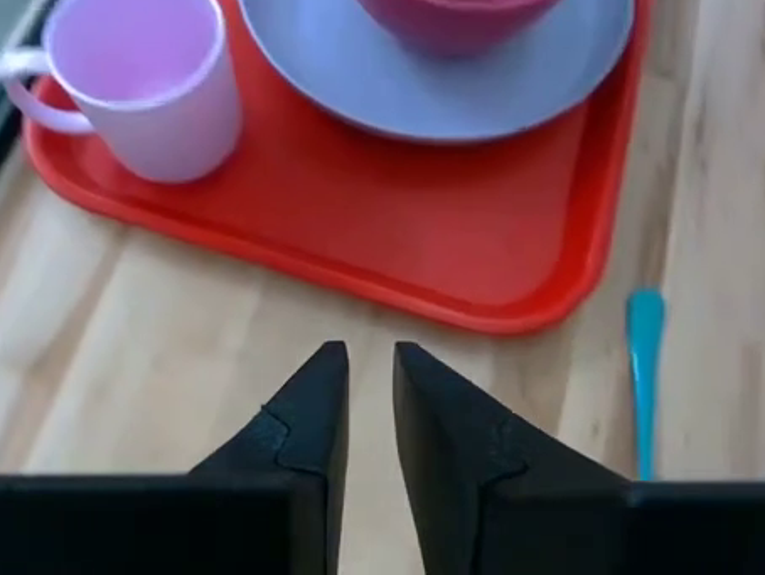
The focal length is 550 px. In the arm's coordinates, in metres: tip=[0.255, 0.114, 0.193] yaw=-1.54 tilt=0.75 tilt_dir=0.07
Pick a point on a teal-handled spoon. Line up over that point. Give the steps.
Teal-handled spoon: at (647, 302)
Going straight down, the gripper lands at: (362, 455)
Gap right in the image ≈ 0.166 m
Gap up in the image ≈ 0.081 m
Image right, in the arm's axes = (cos(yaw), sin(yaw)) = (cos(-1.54), sin(-1.54)) = (0.031, -1.000)
Image up, in the arm's axes = (-sin(yaw), cos(yaw)) = (1.000, 0.031)
Move = gap right * image right + gap up * image up = 0.166 * (0.031, -1.000) + 0.081 * (1.000, 0.031) = (0.086, -0.163) m
New position = tip + move = (0.255, 0.114) + (0.086, -0.163) = (0.341, -0.049) m
Distance to move = sqrt(0.086^2 + (-0.163)^2) = 0.184 m
Lined up to begin with (within 0.02 m)? 0.184 >= 0.02, so no
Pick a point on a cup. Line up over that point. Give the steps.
Cup: at (133, 53)
Going straight down, the gripper lands at: (362, 455)
Gap right in the image ≈ -0.123 m
Gap up in the image ≈ 0.208 m
Image right, in the arm's axes = (cos(yaw), sin(yaw)) = (cos(-1.54), sin(-1.54)) = (0.031, -1.000)
Image up, in the arm's axes = (-sin(yaw), cos(yaw)) = (1.000, 0.031)
Move = gap right * image right + gap up * image up = -0.123 * (0.031, -1.000) + 0.208 * (1.000, 0.031) = (0.204, 0.129) m
New position = tip + move = (0.255, 0.114) + (0.204, 0.129) = (0.459, 0.243) m
Distance to move = sqrt(0.204^2 + 0.129^2) = 0.241 m
Lined up to begin with (within 0.02 m)? 0.241 >= 0.02, so no
